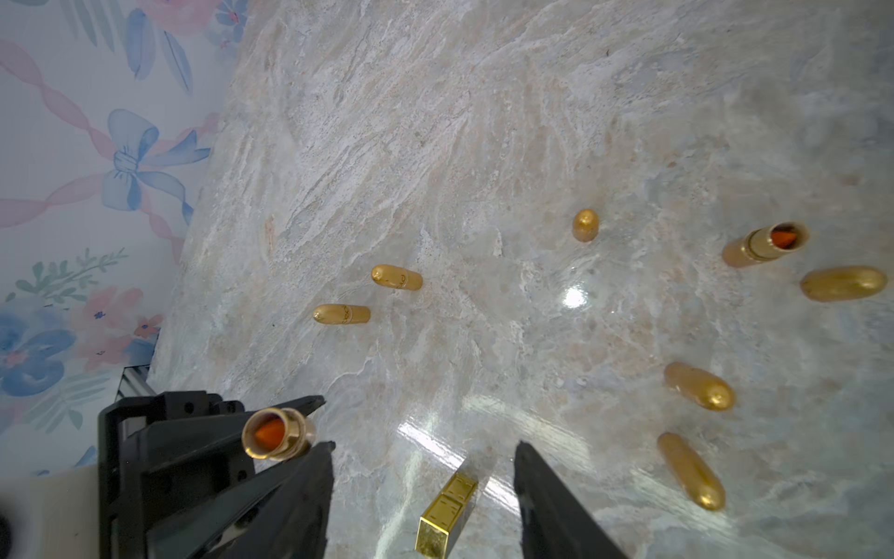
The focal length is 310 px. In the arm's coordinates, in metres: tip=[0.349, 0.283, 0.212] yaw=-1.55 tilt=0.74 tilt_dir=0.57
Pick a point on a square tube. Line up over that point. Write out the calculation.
Square tube: pixel (445, 515)
Where the gripper would land: (526, 376)
Error right in the picture ≈ -0.053 m
Error up in the picture ≈ -0.091 m
Picture right, in the arm's axes = (cos(yaw), sin(yaw)) = (cos(-1.55), sin(-1.55)) = (0.021, -1.000)
Picture up, in the arm's axes = (-sin(yaw), cos(yaw)) = (1.000, 0.021)
Move = error right · picture right + error up · picture up = -0.053 · (0.021, -1.000) + (-0.091) · (1.000, 0.021) = (-0.092, 0.051) m
Goal = tip + move = (0.349, 0.283) + (-0.092, 0.051) = (0.257, 0.334) m
Length of the move = √((-0.092)² + 0.051²) = 0.105 m
Lined up before moving (within 0.02 m)? 0.105 ≥ 0.02, so no
